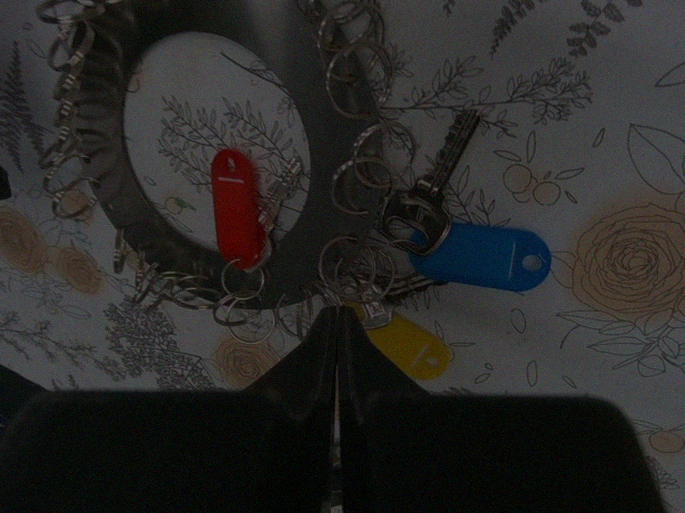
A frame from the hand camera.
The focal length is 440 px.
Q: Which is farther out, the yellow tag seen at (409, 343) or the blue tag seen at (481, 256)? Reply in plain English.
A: The yellow tag is the more distant one.
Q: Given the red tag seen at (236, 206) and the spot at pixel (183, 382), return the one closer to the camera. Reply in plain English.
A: Should be the red tag seen at (236, 206).
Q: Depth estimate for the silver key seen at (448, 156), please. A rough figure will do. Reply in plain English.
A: Looks like 15 centimetres.
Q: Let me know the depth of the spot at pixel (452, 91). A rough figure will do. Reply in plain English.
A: About 14 centimetres.
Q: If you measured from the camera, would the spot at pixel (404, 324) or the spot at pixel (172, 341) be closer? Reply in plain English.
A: The closer one is the spot at pixel (404, 324).
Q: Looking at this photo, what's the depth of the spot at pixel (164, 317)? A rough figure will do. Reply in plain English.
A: Somewhere near 22 centimetres.
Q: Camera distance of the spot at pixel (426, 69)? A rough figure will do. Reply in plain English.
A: Approximately 14 centimetres.
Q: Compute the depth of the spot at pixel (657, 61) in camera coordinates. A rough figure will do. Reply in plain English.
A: Roughly 12 centimetres from the viewpoint.
